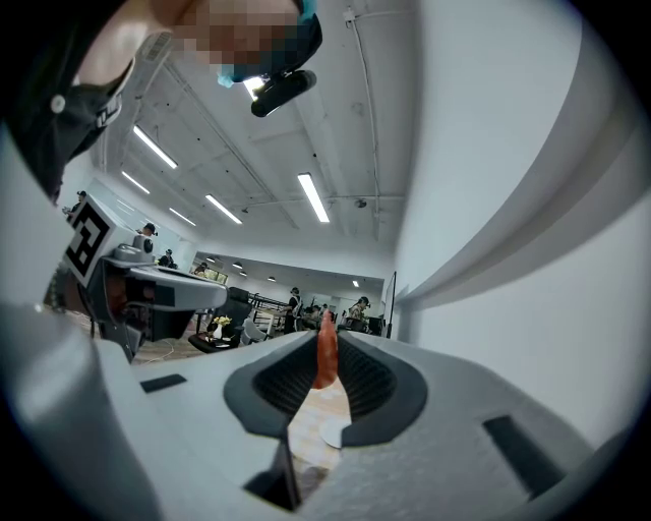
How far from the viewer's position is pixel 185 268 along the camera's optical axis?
526.2 centimetres

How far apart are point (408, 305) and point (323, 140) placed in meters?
2.65

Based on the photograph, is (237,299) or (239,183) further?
(239,183)

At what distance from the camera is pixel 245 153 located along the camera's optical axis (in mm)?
2391

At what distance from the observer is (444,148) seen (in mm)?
645

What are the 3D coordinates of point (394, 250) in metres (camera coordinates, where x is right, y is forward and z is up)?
(1.633, 3.573, 0.142)

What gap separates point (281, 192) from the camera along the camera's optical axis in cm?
337.0

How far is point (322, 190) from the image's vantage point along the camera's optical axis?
3.02m

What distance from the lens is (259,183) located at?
308.3 cm

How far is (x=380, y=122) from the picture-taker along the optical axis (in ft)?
4.34

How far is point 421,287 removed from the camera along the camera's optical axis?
1162mm

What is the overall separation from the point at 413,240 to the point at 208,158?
4.45 m

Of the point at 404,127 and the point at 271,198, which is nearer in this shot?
the point at 404,127

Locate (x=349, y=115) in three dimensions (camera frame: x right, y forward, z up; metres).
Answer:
(0.270, 1.478, 1.733)

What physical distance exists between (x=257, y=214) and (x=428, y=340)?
513.9cm

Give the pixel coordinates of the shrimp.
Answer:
[326, 356]

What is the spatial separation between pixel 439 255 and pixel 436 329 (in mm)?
618

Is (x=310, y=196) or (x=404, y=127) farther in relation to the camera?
(x=310, y=196)
